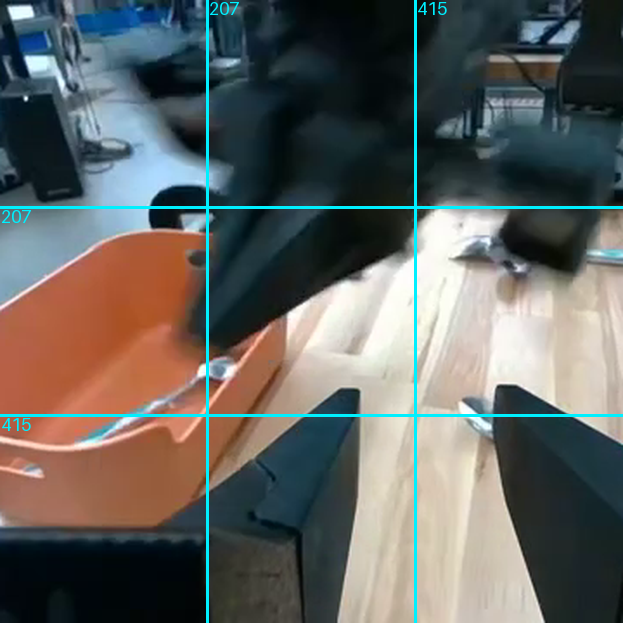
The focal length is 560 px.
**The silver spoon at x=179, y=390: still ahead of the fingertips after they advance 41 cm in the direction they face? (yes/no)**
No.

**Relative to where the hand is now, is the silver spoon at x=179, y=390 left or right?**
left

